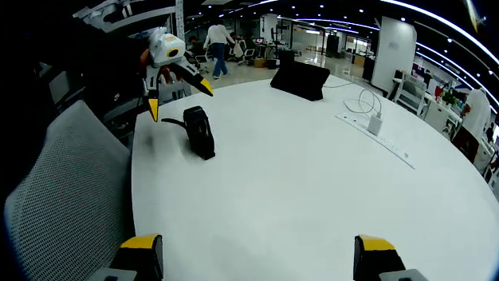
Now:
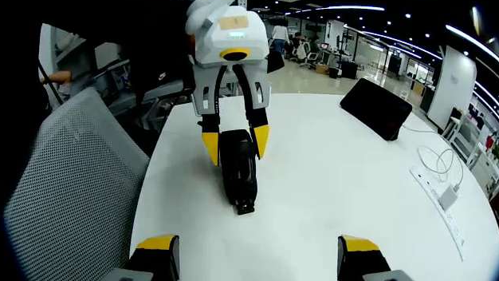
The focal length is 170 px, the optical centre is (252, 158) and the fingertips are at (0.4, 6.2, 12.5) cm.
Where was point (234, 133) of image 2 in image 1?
[191, 109]
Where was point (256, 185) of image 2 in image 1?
[212, 138]
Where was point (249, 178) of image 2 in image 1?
[207, 132]
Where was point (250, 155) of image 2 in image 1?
[204, 117]
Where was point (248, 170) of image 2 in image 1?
[205, 126]
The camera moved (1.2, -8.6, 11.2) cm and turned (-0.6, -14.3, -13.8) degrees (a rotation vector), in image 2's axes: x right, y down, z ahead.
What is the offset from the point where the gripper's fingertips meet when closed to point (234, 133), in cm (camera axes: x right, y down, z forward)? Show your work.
Match in image 1: (191, 109)
Lens distortion: too large to triangulate
Depth ~ 21.3 cm
Right of the camera = (x - centre x) * depth / focal length = (234 - 252) * 21.3 / 170 = -2.3 cm
Down from the camera = (y - centre y) * depth / focal length = (133 - 158) * 21.3 / 170 = -3.1 cm
Offset = (right, down, depth) - fingertips = (-2.3, -3.1, 21.3) - (0.4, 6.2, 12.5) = (-2.7, -9.3, 8.8) cm
Between the fingers? no
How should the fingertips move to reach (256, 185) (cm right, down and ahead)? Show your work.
Match in image 1: (212, 138)
Lens distortion: small
Without the rotation = (212, 138) rotated by (0.6, 14.3, 13.8) degrees = (261, 133)
Parallax in y = 133 - 185 = -52 px
Pixels from centre = 133 - 158 = -25 px
Depth = (focal length * move down - pixels from centre * move ahead) / parallax = (170 * (-8.6) - (-25) * 11.2) / (-52) = (-1462 - (-280)) / (-52) = -1182 / (-52) = 22.7 cm
Right of the camera = (x - centre x) * depth / focal length = (256 - 252) * 22.7 / 170 = 0.5 cm
Down from the camera = (y - centre y) * depth / focal length = (185 - 158) * 22.7 / 170 = 3.6 cm
Offset = (right, down, depth) - fingertips = (0.5, 3.6, 22.7) - (0.4, 6.2, 12.5) = (0.1, -2.6, 10.2) cm
Between the fingers? no
